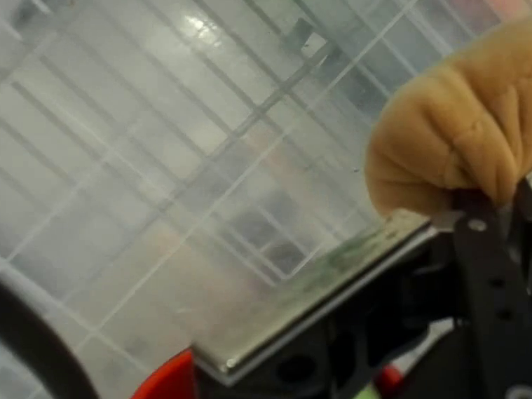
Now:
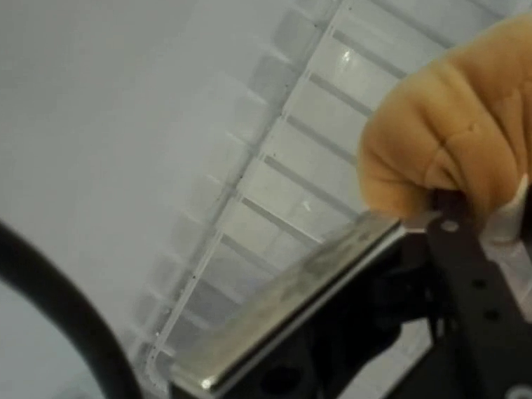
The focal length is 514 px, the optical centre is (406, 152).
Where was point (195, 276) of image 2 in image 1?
out of view
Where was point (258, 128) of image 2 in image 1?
out of view
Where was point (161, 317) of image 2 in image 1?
out of view
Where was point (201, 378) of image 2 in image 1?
on the gripper
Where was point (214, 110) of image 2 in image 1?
out of view
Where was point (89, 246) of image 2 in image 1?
out of view
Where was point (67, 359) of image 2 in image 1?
out of view
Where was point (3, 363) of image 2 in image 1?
out of view
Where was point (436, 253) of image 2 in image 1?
on the gripper
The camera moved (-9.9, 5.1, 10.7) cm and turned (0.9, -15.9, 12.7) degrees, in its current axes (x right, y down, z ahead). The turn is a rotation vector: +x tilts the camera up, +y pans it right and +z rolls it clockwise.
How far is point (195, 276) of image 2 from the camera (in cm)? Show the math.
Same point in image 1: out of view, so can't triangulate
Depth by eye: about 22.4 cm
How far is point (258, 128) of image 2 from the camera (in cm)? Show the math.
Same point in image 1: out of view, so can't triangulate
Depth by eye: about 21.3 cm
